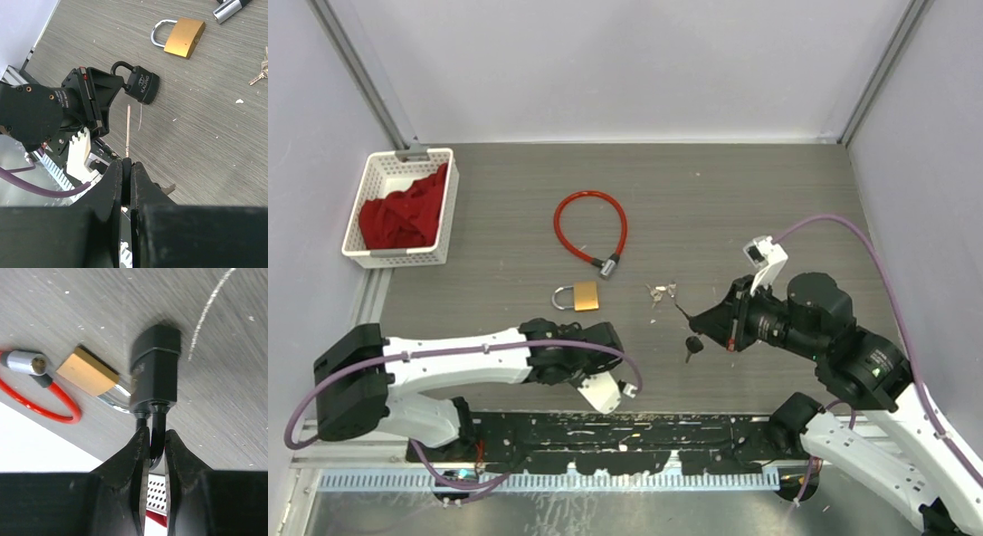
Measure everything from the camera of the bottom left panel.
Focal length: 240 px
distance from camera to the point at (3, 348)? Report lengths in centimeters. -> I'd estimate 32.3 centimeters.
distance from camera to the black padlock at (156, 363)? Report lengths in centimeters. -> I'd estimate 14.1 centimeters.
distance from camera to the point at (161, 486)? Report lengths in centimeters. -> I'd estimate 54.9 centimeters.
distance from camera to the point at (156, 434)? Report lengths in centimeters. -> I'd estimate 13.7 centimeters.
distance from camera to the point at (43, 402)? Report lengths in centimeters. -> I'd estimate 46.0 centimeters.
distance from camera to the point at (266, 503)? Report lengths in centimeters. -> I'd estimate 3.0 centimeters.
